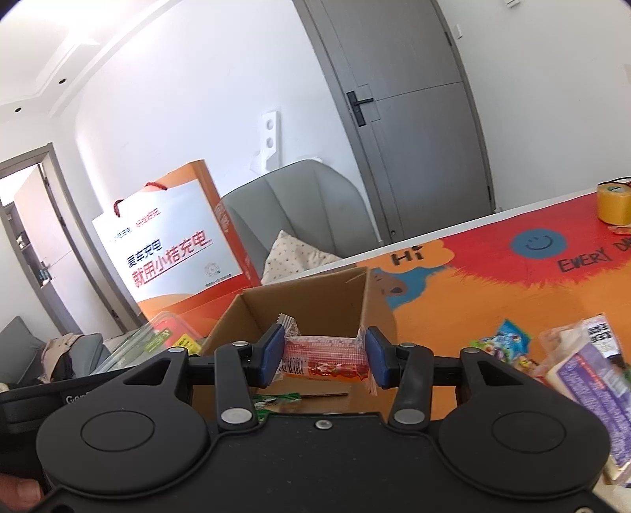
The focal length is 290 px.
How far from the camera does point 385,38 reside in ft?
4.604

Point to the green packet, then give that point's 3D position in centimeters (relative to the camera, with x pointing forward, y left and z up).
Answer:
[272, 401], at (26.0, 5.0, -13.6)

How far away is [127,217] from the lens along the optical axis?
1.226ft

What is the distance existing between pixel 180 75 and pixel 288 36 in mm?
788

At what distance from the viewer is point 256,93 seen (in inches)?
63.94

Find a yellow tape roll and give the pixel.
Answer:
(613, 205)

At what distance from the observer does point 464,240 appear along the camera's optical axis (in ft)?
1.473

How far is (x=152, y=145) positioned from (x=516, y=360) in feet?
7.648

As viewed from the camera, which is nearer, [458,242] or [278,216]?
[458,242]

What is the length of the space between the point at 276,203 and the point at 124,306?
2320 mm

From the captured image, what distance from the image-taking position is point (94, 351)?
1.125 m

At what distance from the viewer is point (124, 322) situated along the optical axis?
2.409 meters

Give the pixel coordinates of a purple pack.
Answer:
(592, 371)

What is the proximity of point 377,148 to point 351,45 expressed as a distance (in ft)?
2.278

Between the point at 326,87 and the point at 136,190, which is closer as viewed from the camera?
the point at 326,87

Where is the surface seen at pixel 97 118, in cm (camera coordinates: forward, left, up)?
(168.1, 188.0, 117.9)

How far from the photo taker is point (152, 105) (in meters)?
1.654

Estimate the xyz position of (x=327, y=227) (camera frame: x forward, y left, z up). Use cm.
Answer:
(96.8, -1.2, 11.0)

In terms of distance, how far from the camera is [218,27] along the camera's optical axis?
1405 mm

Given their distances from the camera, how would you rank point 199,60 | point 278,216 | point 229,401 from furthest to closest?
point 199,60 > point 278,216 > point 229,401
